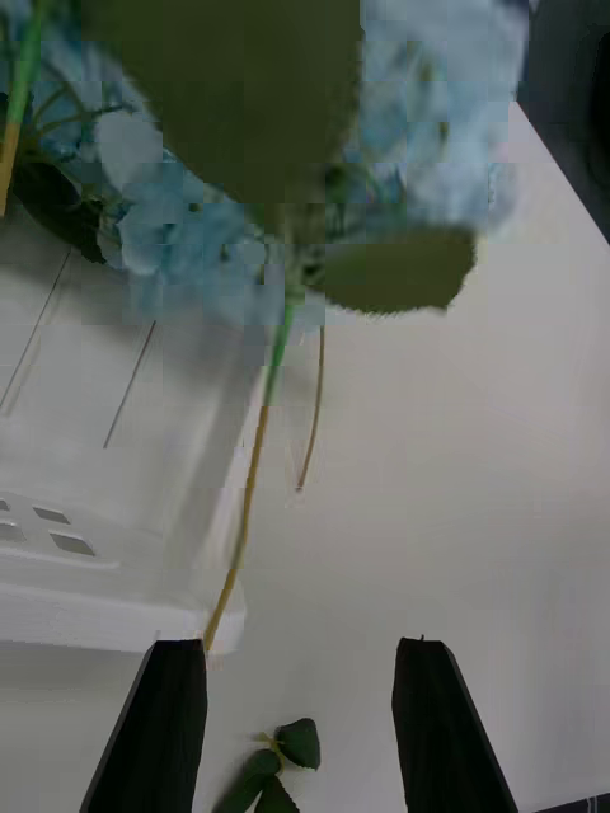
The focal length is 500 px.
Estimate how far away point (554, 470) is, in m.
0.595
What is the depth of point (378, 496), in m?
0.399
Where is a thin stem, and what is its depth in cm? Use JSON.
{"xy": [317, 410], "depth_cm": 35.9}
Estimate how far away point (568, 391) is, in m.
0.618
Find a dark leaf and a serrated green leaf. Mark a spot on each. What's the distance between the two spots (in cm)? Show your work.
Dark leaf: at (253, 778), depth ≈ 31.5 cm
Serrated green leaf: at (301, 743), depth ≈ 34.2 cm
Gap across the image ≈ 3.1 cm
Depth gap = 34.2 - 31.5 = 2.7 cm
Distance = √(gap across the image² + depth gap²) = √(3.1² + 2.7²) = 4.1 cm
